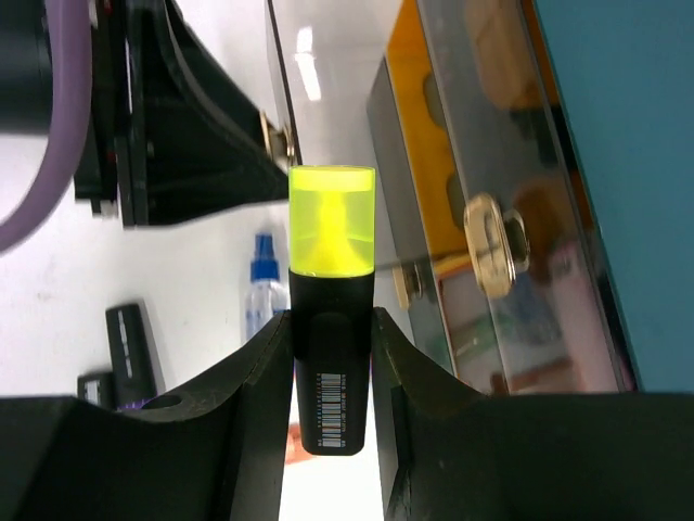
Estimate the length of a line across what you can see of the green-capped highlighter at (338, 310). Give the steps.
Physical size ~ 2.5 cm
Opposite edges: (292, 310), (371, 310)
Size in pixels = 371 - 292 = 79 px
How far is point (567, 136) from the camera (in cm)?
14.0
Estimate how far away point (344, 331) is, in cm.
13.7
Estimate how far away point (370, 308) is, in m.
0.141
